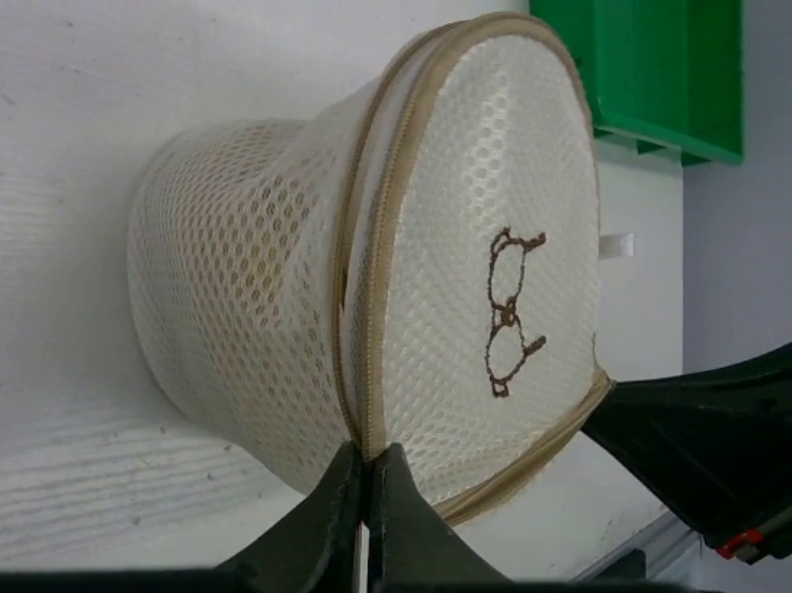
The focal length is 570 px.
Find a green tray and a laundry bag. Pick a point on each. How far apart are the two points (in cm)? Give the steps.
Green tray: pixel (659, 61), depth: about 61.3 cm
Laundry bag: pixel (368, 272), depth: about 12.7 cm
Difference across the image: about 41.1 cm
Depth difference = 61.3 - 12.7 = 48.6 cm
Straight-line distance = sqrt(difference across the image^2 + depth difference^2) = sqrt(41.1^2 + 48.6^2) = 63.6 cm
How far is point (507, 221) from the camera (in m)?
0.165
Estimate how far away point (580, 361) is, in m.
0.224
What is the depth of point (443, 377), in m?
0.157
